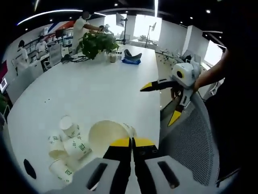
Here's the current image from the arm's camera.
Give me the depth of the potted plant near (96, 42). Measure in millimetres.

552

Check which of the white paper cup near (105, 135) and the point at (84, 90) is farther from the camera.

point at (84, 90)

Looking at this photo, what's the depth of the point at (74, 66)? Measure in millimetres.

647

